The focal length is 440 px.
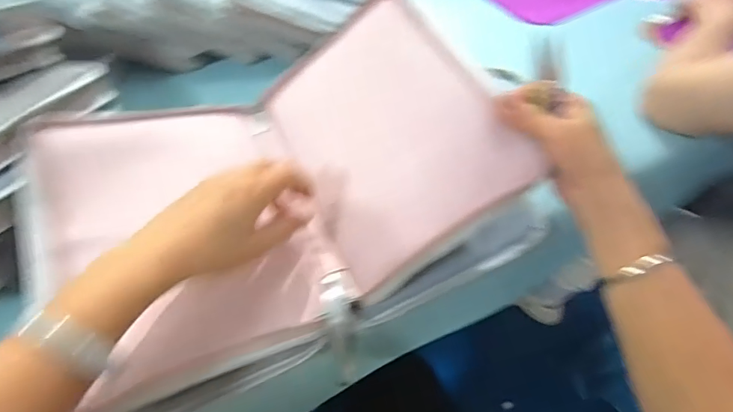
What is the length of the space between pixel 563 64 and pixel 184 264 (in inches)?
25.56

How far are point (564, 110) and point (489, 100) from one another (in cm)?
6.4

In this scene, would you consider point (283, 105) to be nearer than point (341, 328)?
No

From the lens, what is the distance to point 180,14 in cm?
55.5

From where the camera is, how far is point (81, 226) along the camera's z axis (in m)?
0.40

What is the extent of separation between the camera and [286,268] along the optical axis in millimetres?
407

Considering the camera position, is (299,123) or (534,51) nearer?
(299,123)

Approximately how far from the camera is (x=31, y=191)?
39.5 cm

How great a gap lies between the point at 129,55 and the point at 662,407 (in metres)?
0.69

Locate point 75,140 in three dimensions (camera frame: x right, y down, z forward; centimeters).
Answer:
(-27.2, -6.2, 42.4)

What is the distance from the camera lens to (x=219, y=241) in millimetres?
317

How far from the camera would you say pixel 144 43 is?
575 mm

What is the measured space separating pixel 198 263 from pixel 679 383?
1.146 ft

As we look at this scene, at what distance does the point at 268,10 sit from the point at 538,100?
35.3 cm

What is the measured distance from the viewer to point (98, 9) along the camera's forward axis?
0.55 metres

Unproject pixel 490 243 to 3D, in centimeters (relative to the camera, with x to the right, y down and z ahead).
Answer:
(12.2, 3.7, 43.3)

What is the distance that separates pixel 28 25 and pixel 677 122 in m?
0.74

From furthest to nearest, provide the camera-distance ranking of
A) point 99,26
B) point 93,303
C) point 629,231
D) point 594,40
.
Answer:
point 594,40
point 99,26
point 629,231
point 93,303

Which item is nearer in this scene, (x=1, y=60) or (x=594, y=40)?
(x=1, y=60)

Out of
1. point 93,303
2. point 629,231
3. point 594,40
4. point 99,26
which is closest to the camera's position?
point 93,303

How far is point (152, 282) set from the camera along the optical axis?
0.29m

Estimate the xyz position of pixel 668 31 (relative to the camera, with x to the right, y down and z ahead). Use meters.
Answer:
(0.455, -0.263, 0.630)

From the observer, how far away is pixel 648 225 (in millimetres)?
338
